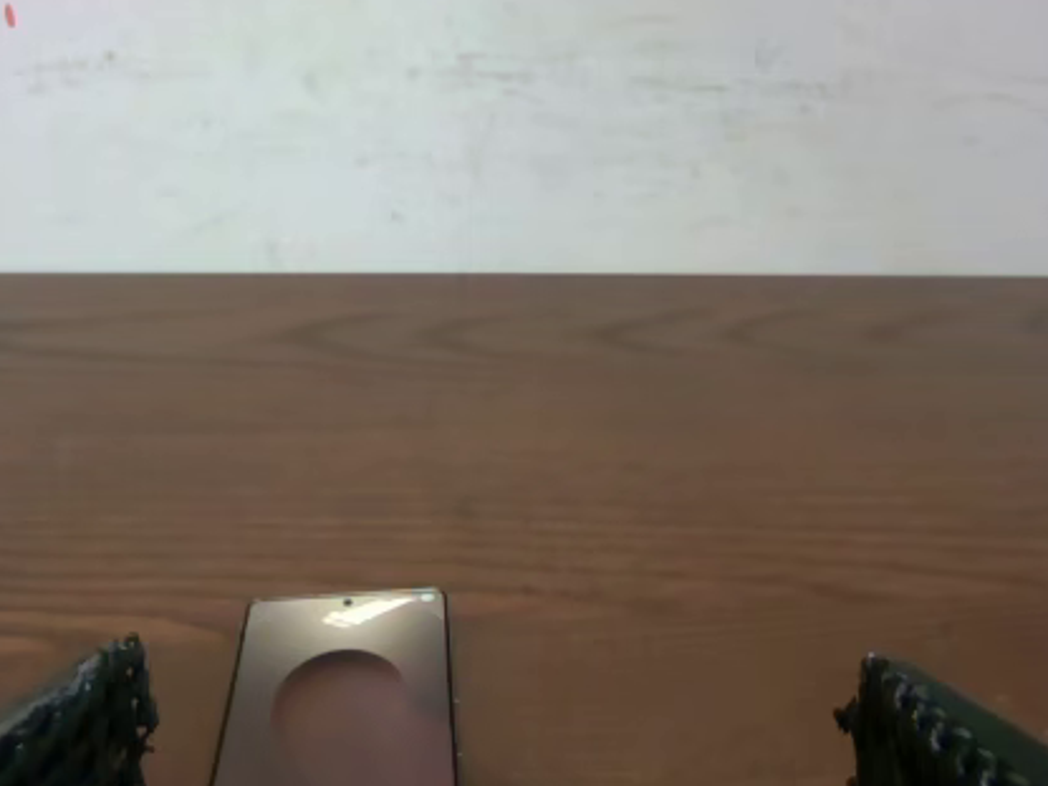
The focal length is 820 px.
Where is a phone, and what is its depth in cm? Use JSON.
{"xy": [337, 754], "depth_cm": 27.4}
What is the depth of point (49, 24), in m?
0.50
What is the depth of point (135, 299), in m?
0.56
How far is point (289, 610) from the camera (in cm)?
32.3
